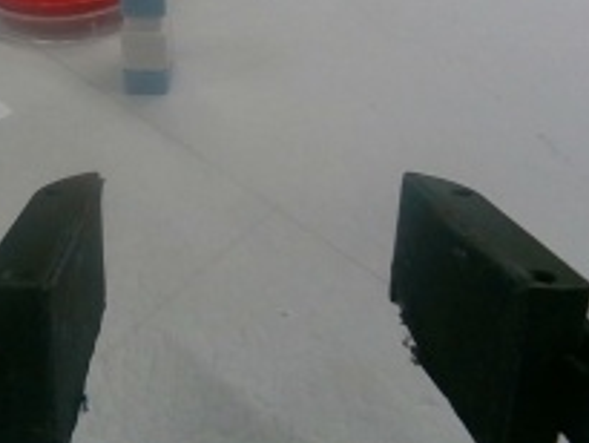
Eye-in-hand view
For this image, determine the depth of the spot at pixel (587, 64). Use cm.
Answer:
25.5 centimetres
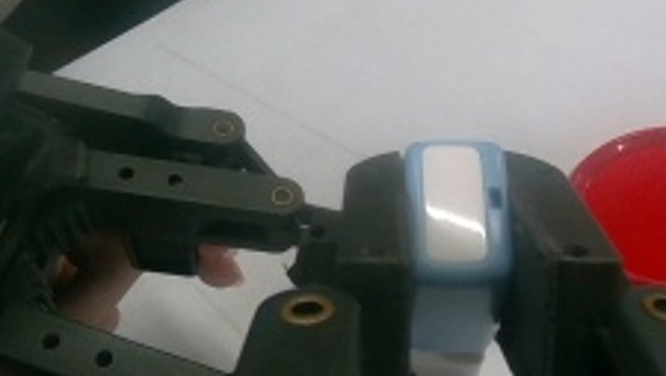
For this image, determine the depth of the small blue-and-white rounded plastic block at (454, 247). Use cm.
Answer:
8.5 centimetres
